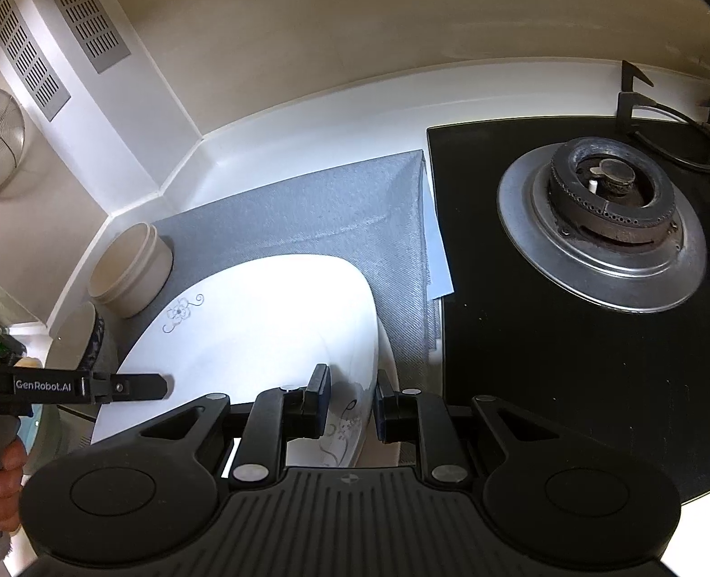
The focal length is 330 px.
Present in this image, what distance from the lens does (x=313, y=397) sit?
101 millimetres

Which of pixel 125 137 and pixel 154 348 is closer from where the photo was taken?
pixel 154 348

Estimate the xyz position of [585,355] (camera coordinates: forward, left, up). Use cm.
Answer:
(17.1, -14.1, -4.0)

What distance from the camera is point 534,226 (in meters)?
0.236

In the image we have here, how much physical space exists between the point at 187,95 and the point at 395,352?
501mm

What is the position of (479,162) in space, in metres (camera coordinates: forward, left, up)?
(0.307, -0.124, 0.125)

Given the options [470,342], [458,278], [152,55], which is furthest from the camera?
[152,55]

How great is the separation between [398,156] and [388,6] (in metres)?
0.218

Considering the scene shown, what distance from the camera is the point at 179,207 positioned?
1.460 ft

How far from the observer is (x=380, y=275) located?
0.250 meters

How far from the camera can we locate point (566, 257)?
0.210 meters

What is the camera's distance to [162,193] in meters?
0.417

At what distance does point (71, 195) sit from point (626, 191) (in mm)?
679

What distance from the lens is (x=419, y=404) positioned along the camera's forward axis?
8.8 cm

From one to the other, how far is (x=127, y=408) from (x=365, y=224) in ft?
0.782

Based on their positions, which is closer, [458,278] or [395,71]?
[458,278]

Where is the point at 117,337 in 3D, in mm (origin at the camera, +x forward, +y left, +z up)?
(329, 281, -56)

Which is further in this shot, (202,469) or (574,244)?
(574,244)

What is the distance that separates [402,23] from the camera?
334mm

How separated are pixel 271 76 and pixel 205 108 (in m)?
0.125

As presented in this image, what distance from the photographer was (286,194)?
0.366 metres

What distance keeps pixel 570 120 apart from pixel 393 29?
0.811 feet

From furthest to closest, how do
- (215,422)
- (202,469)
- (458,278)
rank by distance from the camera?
(458,278) → (215,422) → (202,469)
